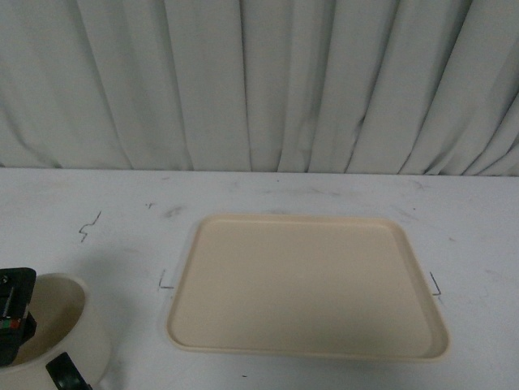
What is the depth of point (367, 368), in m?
0.32
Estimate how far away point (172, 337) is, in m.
0.33
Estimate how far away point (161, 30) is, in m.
0.44
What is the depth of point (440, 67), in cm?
47.7
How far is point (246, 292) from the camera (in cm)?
39.3
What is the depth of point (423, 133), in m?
0.53
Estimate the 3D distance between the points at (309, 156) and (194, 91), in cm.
22.9
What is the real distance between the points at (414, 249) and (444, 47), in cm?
30.0
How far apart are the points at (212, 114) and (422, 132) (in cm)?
35.2
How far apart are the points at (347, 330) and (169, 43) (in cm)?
44.8
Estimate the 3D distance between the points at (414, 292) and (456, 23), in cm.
37.8
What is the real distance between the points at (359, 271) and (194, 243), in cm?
22.9
